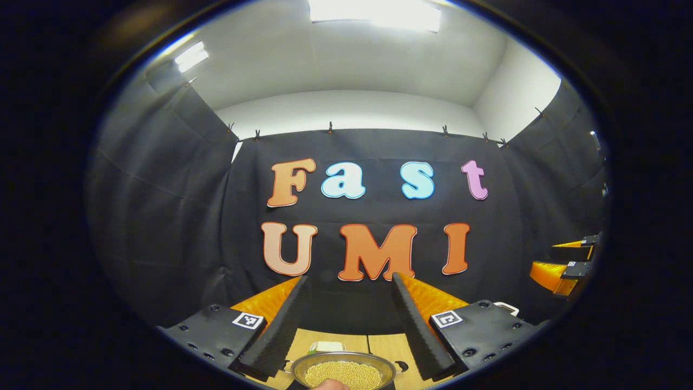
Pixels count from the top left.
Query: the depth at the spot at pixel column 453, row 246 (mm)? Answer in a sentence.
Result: Seen from the camera, the spot at pixel column 453, row 246 lies at a depth of 562 mm.
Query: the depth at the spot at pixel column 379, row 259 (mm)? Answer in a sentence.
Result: Seen from the camera, the spot at pixel column 379, row 259 lies at a depth of 581 mm.
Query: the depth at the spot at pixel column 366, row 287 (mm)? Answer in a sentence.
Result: Seen from the camera, the spot at pixel column 366, row 287 lies at a depth of 557 mm.
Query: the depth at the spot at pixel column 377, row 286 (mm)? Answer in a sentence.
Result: Seen from the camera, the spot at pixel column 377, row 286 lies at a depth of 560 mm.
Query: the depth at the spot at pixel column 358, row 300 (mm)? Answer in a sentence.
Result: Seen from the camera, the spot at pixel column 358, row 300 lies at a depth of 544 mm.
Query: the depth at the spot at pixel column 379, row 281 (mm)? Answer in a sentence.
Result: Seen from the camera, the spot at pixel column 379, row 281 lies at a depth of 563 mm.
